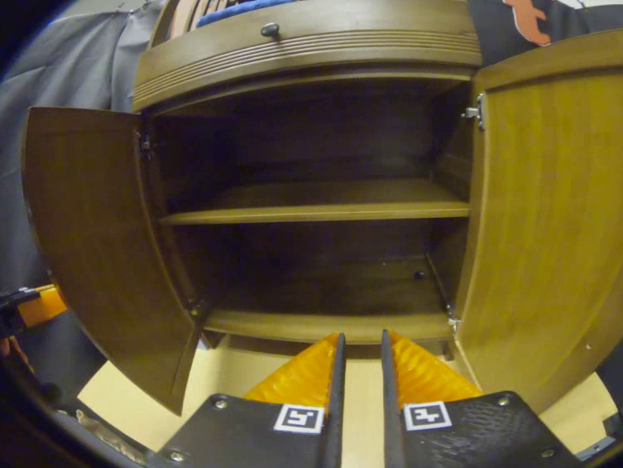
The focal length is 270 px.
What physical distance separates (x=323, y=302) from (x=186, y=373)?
1.149ft

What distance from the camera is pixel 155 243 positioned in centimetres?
39.4

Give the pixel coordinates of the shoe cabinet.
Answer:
[309,202]

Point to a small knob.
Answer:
[271, 29]

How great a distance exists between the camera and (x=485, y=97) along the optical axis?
0.731 ft

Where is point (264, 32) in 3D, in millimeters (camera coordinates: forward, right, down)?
(239, -77, -284)

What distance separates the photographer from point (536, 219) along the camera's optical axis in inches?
6.88

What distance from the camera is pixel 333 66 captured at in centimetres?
26.1

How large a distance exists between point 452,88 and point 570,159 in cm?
28.4

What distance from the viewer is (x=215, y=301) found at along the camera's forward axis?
58.9 cm

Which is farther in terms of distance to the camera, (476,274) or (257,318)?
(257,318)

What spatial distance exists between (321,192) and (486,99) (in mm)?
327

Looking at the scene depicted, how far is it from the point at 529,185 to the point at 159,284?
53.7 centimetres

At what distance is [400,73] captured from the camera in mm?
251

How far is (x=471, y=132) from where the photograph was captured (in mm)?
291

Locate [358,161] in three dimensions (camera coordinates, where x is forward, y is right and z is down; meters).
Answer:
(0.569, 0.103, -0.187)

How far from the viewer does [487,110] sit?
0.751 ft

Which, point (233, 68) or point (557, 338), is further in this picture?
point (233, 68)

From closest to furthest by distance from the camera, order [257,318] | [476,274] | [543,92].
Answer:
[543,92] < [476,274] < [257,318]
